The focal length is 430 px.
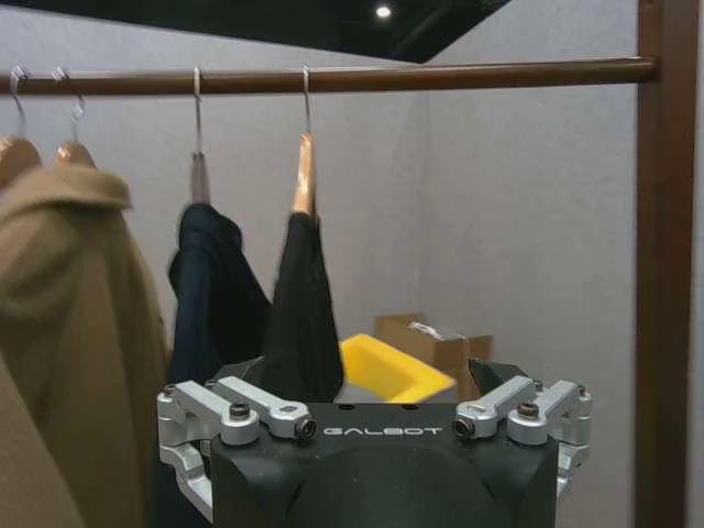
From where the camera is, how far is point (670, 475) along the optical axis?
41.9 cm
